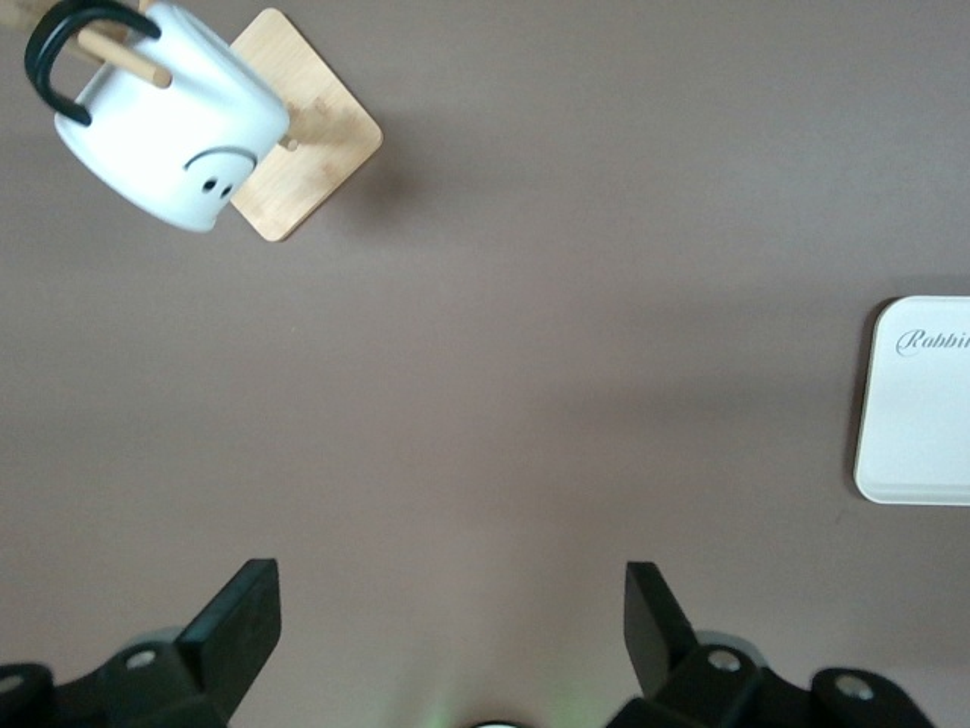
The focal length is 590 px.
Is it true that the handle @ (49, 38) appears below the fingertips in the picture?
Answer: no
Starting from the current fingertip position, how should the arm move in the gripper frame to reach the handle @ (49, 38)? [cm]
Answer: 18.9 to the left; 20.3 up; 11.9 forward
